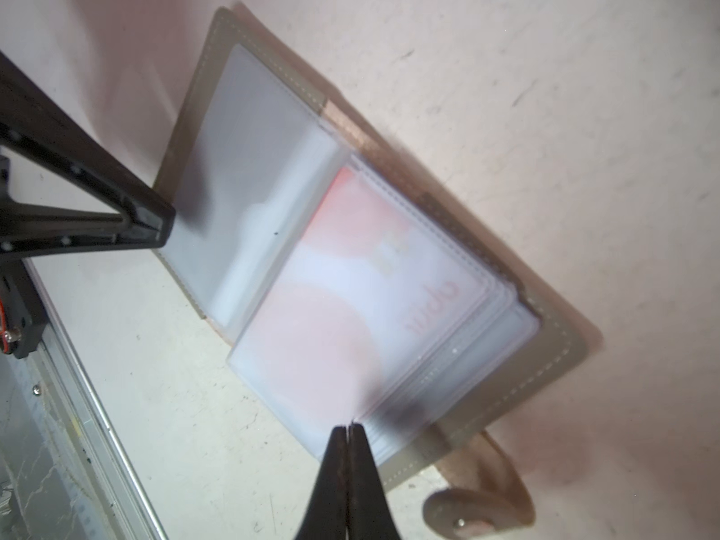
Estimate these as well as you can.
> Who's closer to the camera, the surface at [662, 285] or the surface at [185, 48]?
the surface at [662, 285]
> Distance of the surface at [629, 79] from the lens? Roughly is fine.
7 centimeters
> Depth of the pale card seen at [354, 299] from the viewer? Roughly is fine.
9 centimeters
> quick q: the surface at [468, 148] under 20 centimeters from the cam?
yes
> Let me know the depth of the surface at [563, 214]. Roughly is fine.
8 centimeters
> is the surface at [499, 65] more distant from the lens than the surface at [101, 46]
no
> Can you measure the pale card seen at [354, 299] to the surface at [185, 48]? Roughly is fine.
12 centimeters
